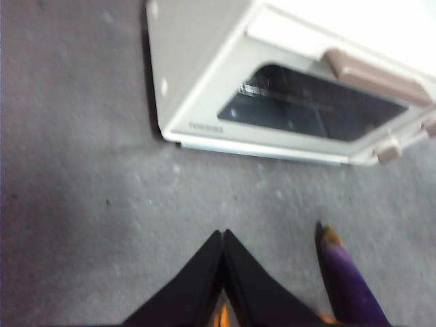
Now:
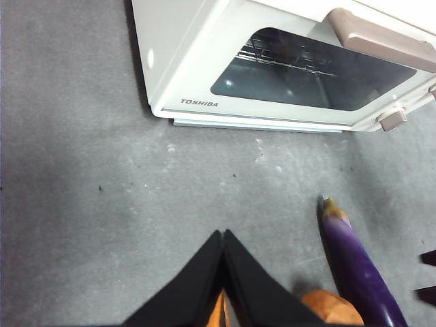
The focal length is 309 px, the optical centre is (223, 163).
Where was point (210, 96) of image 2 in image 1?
[216, 122]
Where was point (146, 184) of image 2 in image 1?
[150, 201]
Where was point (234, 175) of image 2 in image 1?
[235, 197]
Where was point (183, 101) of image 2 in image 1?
[191, 125]
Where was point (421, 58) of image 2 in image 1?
[411, 95]
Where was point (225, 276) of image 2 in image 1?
on the gripper
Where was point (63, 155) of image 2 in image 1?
[75, 169]
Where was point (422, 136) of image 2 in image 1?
[420, 172]
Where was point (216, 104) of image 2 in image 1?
[221, 130]
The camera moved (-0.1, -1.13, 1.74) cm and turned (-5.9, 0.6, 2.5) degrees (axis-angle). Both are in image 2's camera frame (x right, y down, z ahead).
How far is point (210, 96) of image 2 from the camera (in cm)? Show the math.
Same point in image 1: (216, 122)
Lens distortion: small
With the camera's turn undone = (216, 122) rotated by (5.9, -0.6, -2.5) degrees = (210, 89)
Disparity in y = 89 − 96 = -7 px, too small to triangulate
Depth by eye ≈ 29.9 cm
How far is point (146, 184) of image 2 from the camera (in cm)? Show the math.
Same point in image 1: (150, 201)
Lens distortion: small
With the camera's turn undone = (150, 201) rotated by (5.9, -0.6, -2.5) degrees = (148, 172)
Disparity in y = 172 − 184 = -12 px
Pixels from centre = 172 − 163 = 9 px
Depth = (focal length × move down − pixels from centre × move ahead) ÷ disparity = (309 × (-1.13) − 9 × 1.74) ÷ (-12) = (-349.17 − 15.66) ÷ (-12) = -364.83 ÷ (-12) = 30.4 cm
